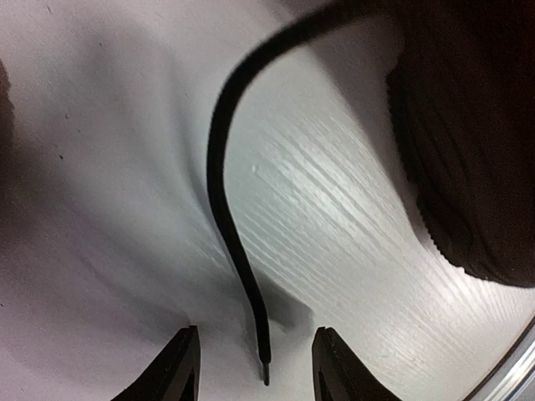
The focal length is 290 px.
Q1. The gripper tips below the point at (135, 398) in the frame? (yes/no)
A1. No

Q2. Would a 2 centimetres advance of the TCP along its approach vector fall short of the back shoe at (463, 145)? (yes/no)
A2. No

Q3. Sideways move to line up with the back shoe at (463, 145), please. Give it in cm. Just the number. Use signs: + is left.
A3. -6.0

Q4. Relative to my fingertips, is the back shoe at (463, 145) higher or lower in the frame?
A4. Higher

